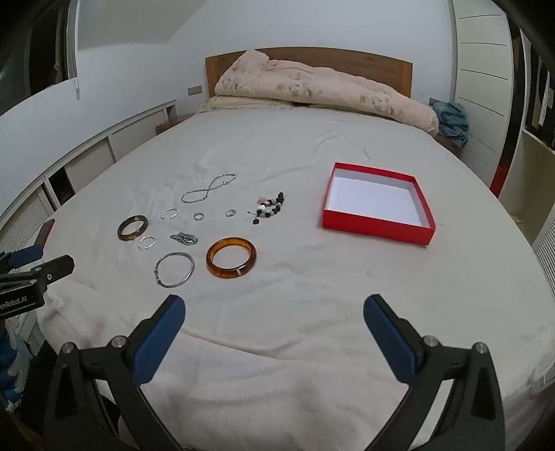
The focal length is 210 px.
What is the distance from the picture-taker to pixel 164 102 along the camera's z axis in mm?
1632

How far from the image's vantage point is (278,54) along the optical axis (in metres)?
1.337

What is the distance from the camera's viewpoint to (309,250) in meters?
0.327

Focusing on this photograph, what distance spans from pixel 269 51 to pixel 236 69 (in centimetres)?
36.4

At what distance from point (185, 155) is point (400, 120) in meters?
1.325

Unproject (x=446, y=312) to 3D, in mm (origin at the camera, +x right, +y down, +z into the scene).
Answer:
(248, 114, 219)

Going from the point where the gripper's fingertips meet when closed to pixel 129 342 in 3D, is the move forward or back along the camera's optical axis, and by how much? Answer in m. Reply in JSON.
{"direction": "back", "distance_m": 0.069}

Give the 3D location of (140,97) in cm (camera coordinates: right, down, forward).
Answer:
(-118.4, -119.9, 130.6)

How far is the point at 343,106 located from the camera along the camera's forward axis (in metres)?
1.192

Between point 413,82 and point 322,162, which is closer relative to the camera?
point 322,162

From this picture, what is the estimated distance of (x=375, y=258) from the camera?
306mm

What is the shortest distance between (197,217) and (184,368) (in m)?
0.284

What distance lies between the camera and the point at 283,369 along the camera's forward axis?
0.196m

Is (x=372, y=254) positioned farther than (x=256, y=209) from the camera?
No

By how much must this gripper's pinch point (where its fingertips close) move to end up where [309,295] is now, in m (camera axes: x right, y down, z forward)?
(0.044, 0.043, 0.140)

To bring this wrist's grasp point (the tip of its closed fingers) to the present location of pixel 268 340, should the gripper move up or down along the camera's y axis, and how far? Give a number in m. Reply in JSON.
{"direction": "down", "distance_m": 0.087}

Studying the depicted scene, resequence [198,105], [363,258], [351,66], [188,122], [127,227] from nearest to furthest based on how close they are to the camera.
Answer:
[363,258], [127,227], [188,122], [351,66], [198,105]

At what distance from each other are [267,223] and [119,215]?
38.1 centimetres

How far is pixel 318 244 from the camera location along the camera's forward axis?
336mm

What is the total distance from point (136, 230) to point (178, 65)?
216.1cm

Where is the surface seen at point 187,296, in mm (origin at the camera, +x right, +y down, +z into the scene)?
(-122, 88, 271)

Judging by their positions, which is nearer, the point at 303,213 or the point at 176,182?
the point at 303,213

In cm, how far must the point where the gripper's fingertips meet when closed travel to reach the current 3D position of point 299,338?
13.0

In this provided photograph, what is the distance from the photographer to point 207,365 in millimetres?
198

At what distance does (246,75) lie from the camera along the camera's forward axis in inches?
50.96

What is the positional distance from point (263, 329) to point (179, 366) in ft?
0.368

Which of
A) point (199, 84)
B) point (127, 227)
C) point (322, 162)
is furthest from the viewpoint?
point (199, 84)
